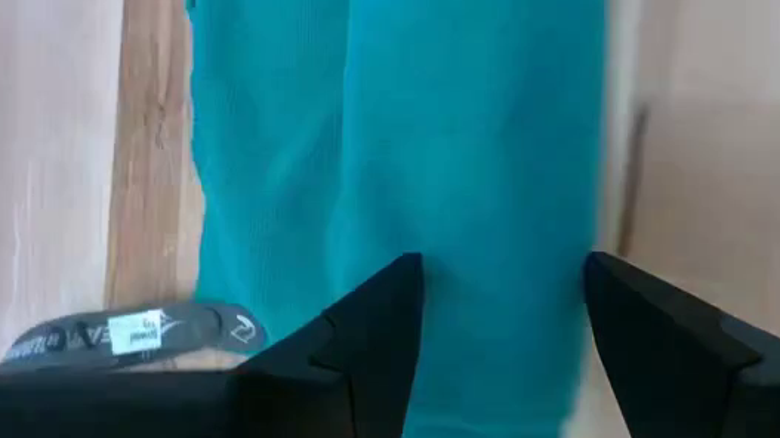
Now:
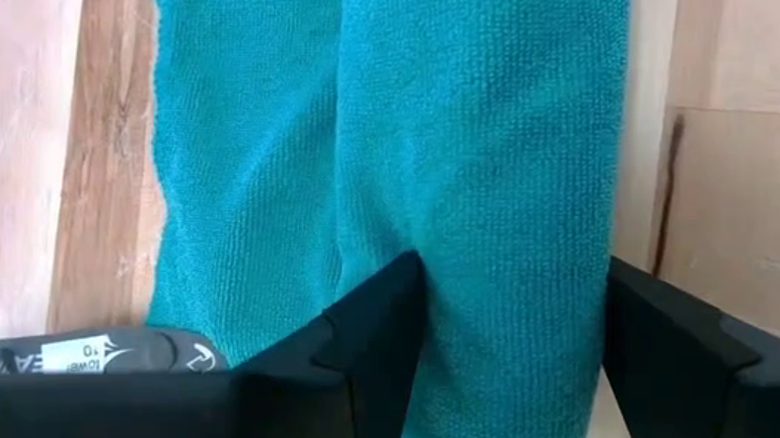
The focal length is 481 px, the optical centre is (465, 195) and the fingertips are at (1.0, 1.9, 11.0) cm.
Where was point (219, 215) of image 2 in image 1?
[253, 207]
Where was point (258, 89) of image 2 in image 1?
[283, 98]
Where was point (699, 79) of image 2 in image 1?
[659, 75]
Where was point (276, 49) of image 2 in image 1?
[297, 62]
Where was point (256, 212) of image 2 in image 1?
[286, 205]
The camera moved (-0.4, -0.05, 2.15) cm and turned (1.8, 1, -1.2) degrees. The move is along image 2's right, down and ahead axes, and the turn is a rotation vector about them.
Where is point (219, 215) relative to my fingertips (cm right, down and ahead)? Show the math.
Same point in image 1: (253, 207)
Lens distortion: small
With the camera's turn undone = (253, 207) rotated by (-1.8, -1, 1.2) degrees = (242, 218)
Parallax in x = 242 - 219 = 23 px
Pixels from centre = 242 - 465 = -223 px
Depth = (focal length * move right - pixels from centre * move ahead) / parallax = (481 * (-0.4) - (-223) * 2.15) / 23 = (-192.4 - (-479.45)) / 23 = 287.05 / 23 = 12.5 cm
Right of the camera = (x - centre x) * depth / focal length = (219 - 465) * 12.5 / 481 = -6.4 cm
Down from the camera = (y - centre y) * depth / focal length = (215 - 195) * 12.5 / 481 = 0.5 cm
Offset = (right, down, depth) - fingertips = (-6.4, 0.5, 12.5) - (1.0, 1.9, 11.0) = (-7.4, -1.4, 1.5) cm
Between the fingers? no
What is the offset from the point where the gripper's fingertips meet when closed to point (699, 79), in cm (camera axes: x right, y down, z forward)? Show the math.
Same point in image 1: (659, 75)
Lens distortion: small
With the camera's turn undone = (659, 75) rotated by (-1.8, -1, 1.2) degrees = (650, 96)
Parallax in x = 650 - 699 = -49 px
Pixels from centre = 650 - 465 = 185 px
Depth = (focal length * move right - pixels from centre * move ahead) / parallax = (481 * (-0.4) - 185 * 2.15) / (-49) = (-192.4 - 397.75) / (-49) = -590.15 / (-49) = 12.0 cm
Right of the camera = (x - centre x) * depth / focal length = (699 - 465) * 12.0 / 481 = 5.8 cm
Down from the camera = (y - centre y) * depth / focal length = (79 - 195) * 12.0 / 481 = -2.9 cm
Offset = (right, down, depth) - fingertips = (5.8, -2.9, 12.0) - (1.0, 1.9, 11.0) = (4.8, -4.8, 1.0) cm
Between the fingers? no
